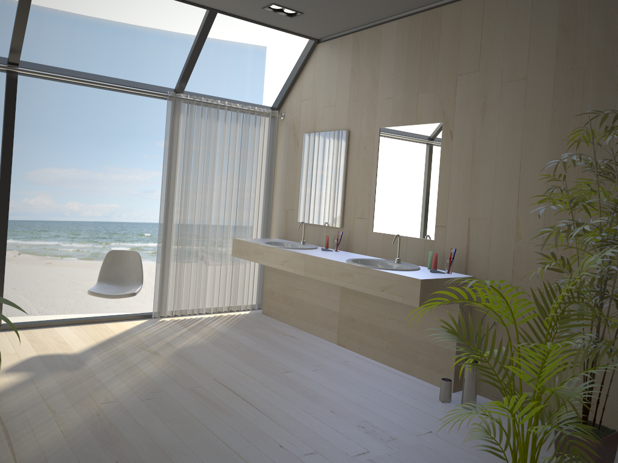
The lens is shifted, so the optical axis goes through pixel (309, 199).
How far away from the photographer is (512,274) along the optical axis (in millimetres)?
3395

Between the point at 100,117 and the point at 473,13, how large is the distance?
12.4 metres

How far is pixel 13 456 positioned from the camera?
2365mm

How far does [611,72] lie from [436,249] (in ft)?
5.24

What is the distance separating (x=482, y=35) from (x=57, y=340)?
384cm

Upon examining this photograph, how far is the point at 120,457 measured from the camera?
2420 mm

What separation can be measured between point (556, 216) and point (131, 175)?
13.0 metres

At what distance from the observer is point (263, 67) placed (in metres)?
15.7

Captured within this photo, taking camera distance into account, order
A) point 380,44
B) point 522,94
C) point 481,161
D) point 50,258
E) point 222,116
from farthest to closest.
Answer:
1. point 50,258
2. point 222,116
3. point 380,44
4. point 481,161
5. point 522,94

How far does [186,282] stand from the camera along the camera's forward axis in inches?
199

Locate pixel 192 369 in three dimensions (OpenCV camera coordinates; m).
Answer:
(-0.79, 1.16, 3.65)

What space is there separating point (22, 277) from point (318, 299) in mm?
11454

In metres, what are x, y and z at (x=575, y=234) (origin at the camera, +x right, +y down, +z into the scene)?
(1.10, 0.14, 2.20)

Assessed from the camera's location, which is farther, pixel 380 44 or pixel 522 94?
pixel 380 44

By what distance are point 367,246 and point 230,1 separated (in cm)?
229

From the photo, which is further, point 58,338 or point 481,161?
point 58,338

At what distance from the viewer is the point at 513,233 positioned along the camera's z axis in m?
3.40

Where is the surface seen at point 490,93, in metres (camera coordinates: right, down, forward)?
(1.22, -0.71, 3.59)

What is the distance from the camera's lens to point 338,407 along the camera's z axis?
3175mm

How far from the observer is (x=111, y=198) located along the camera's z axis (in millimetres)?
14396

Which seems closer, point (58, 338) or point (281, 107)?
point (58, 338)

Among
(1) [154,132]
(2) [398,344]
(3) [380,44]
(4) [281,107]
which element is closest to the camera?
(2) [398,344]

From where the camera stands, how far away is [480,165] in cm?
363
